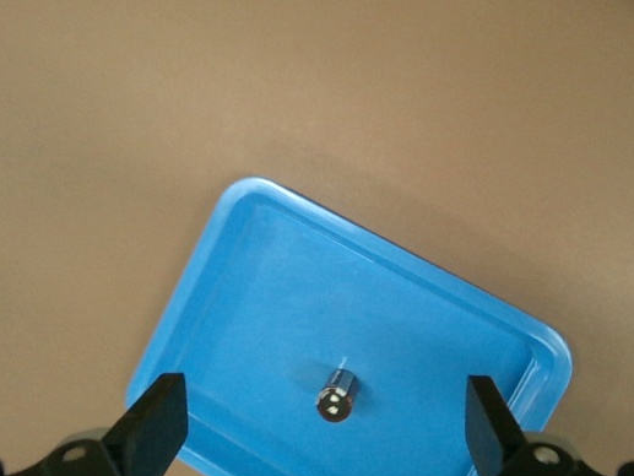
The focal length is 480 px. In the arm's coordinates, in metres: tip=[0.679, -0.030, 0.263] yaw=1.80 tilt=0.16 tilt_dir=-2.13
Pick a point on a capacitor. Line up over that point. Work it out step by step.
Capacitor: pixel (336, 396)
Where the gripper would land: (378, 296)
Error right in the picture ≈ -0.032 m
Error up in the picture ≈ -0.077 m
Picture right, in the arm's axes = (cos(yaw), sin(yaw)) = (cos(1.80), sin(1.80)) = (-0.227, 0.974)
Picture up, in the arm's axes = (-sin(yaw), cos(yaw)) = (-0.974, -0.227)
Move = error right × picture right + error up × picture up = -0.032 × (-0.227, 0.974) + (-0.077) × (-0.974, -0.227) = (0.082, -0.014) m
New position = tip + move = (0.679, -0.030) + (0.082, -0.014) = (0.761, -0.044) m
Length of the move = √(0.082² + (-0.014)²) = 0.083 m
Lined up before the move (within 0.02 m)? 0.083 ≥ 0.02, so no
